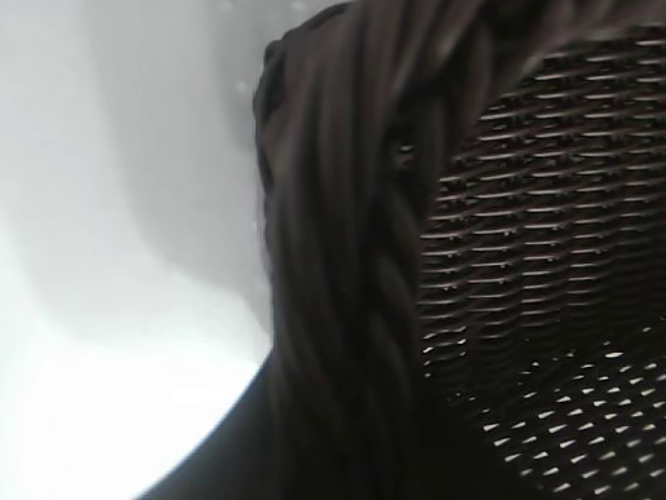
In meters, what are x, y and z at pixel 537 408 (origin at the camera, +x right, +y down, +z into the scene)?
(0.070, 0.054, 0.228)

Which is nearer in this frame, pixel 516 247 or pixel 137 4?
pixel 137 4

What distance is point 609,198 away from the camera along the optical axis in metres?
0.23

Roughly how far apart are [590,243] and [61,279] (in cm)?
17.0

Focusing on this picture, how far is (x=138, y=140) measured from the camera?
0.549 feet

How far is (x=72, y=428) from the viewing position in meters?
0.20

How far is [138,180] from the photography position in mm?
172

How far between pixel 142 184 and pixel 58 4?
1.83 inches

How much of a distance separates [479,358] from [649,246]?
0.08 m

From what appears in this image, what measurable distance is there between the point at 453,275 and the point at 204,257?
3.05 inches

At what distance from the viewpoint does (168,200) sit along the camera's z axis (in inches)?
6.98

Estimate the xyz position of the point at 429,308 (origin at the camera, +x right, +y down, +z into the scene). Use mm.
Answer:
(30, 18, 210)

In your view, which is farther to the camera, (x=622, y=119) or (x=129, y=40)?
(x=622, y=119)

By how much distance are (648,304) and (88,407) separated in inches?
7.96

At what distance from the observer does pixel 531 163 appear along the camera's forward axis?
0.21 metres

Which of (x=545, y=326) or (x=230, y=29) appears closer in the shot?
(x=230, y=29)

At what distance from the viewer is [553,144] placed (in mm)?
207

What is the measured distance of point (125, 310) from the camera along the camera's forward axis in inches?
7.40

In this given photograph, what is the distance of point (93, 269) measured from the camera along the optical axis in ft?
0.59

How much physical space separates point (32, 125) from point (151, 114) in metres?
0.03

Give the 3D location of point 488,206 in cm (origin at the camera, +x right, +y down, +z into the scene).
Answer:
(4.8, -1.4, 20.5)
